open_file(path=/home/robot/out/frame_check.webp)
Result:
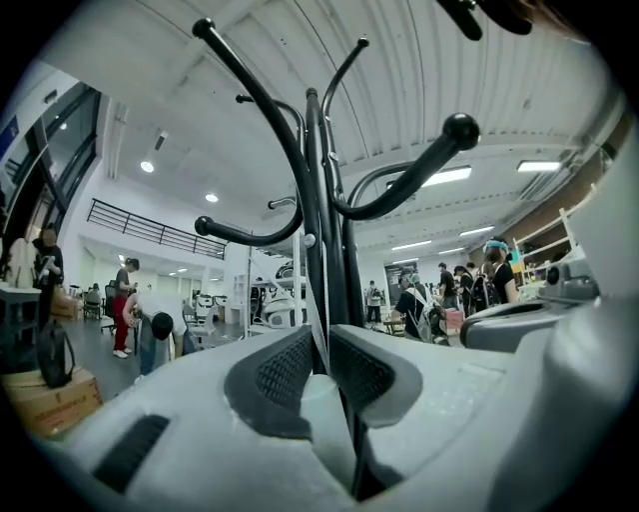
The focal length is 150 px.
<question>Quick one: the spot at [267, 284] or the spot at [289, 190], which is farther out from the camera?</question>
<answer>The spot at [289, 190]</answer>
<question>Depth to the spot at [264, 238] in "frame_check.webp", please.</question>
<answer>Approximately 0.14 meters</answer>
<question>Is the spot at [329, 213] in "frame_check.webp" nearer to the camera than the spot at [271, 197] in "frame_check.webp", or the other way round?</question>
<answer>The spot at [329, 213] in "frame_check.webp"</answer>
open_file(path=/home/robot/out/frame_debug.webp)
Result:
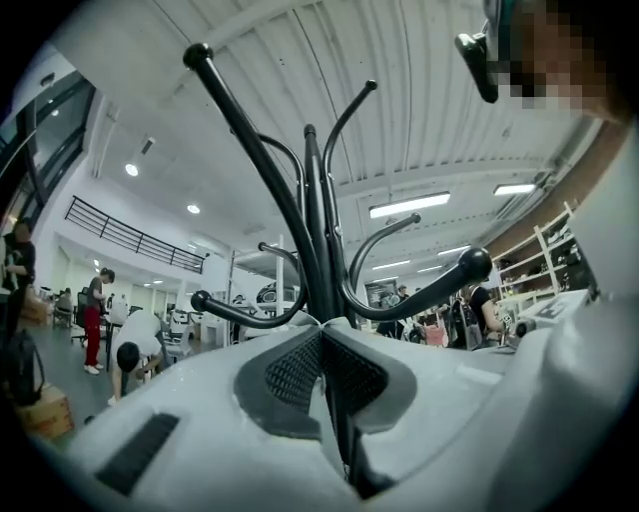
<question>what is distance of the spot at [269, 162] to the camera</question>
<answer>Approximately 0.10 meters</answer>
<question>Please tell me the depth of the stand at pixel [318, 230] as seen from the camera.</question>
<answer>Approximately 0.17 meters</answer>
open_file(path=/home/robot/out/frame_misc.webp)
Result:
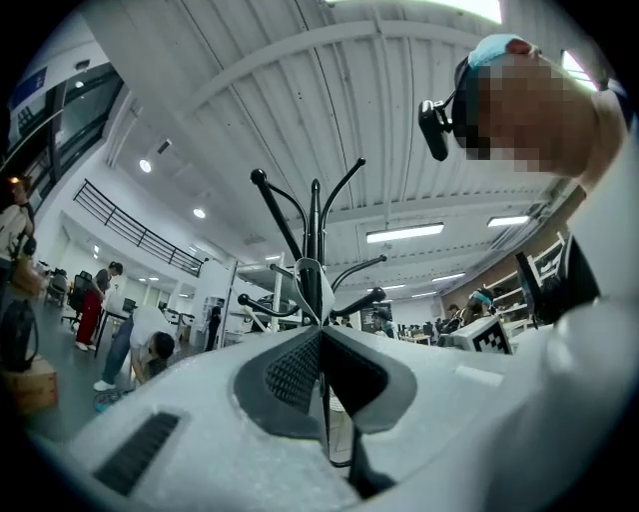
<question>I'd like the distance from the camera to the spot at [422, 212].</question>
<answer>Approximately 1.91 meters</answer>
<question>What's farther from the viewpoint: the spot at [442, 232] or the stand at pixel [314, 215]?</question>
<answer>The spot at [442, 232]</answer>
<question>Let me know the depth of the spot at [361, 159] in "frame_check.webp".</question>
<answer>Approximately 1.76 meters</answer>
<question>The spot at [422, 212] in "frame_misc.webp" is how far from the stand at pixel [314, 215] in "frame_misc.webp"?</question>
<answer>Approximately 2.20 meters</answer>
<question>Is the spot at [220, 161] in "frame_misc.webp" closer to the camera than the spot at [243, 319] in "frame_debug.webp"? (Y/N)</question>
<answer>N</answer>
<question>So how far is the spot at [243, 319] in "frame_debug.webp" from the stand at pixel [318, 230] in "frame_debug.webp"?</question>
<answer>Approximately 0.12 meters</answer>
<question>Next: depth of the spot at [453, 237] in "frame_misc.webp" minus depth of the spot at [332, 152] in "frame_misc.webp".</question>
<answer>Approximately 1.30 meters</answer>
